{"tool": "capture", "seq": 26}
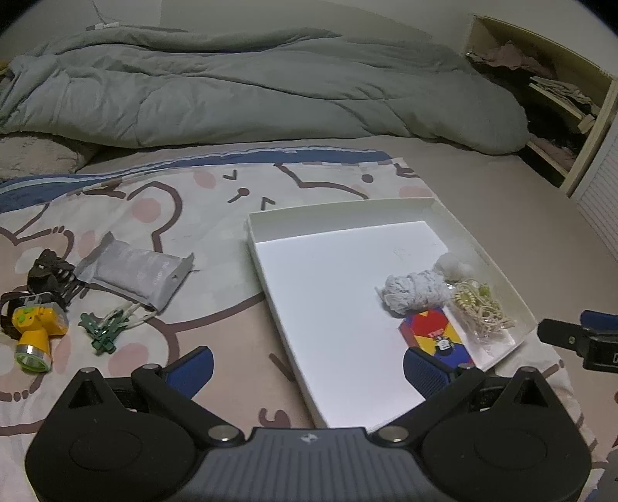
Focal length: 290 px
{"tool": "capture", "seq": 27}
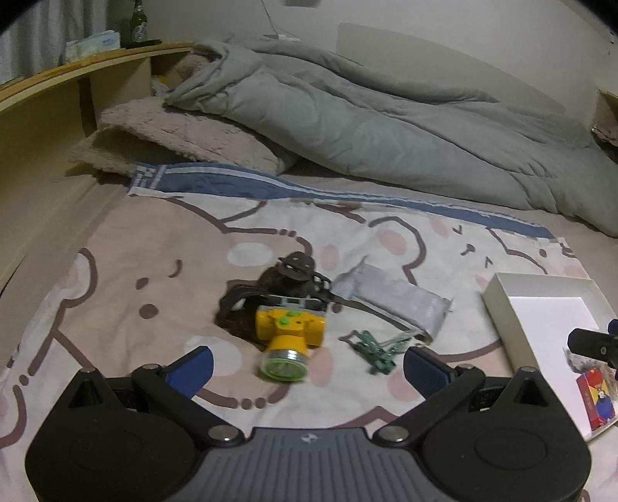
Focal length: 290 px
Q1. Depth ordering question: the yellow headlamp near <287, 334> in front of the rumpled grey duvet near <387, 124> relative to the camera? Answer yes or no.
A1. yes

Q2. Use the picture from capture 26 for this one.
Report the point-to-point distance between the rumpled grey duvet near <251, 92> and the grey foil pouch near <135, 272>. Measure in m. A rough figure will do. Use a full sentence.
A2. Between the rumpled grey duvet near <251, 92> and the grey foil pouch near <135, 272>, the distance is 0.49 m.

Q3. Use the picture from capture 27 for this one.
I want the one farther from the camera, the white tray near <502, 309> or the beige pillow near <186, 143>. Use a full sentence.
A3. Of the two, the white tray near <502, 309> and the beige pillow near <186, 143>, the farther is the beige pillow.

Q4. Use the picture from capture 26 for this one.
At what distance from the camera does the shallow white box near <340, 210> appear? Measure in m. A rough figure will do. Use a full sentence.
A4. The shallow white box near <340, 210> appears at a camera distance of 0.39 m.

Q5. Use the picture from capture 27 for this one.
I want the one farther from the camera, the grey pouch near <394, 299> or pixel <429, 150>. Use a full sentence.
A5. Of the grey pouch near <394, 299> and pixel <429, 150>, the more distant from the viewpoint is pixel <429, 150>.

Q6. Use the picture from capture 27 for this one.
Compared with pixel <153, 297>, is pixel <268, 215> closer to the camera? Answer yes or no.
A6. no

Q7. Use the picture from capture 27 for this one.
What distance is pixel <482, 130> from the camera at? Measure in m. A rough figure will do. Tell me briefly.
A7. Looking through the camera, pixel <482, 130> is about 0.62 m away.

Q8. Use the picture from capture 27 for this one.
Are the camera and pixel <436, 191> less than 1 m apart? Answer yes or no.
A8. yes

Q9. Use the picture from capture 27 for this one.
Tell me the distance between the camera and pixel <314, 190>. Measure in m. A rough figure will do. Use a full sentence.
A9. The estimated depth of pixel <314, 190> from the camera is 0.56 m.

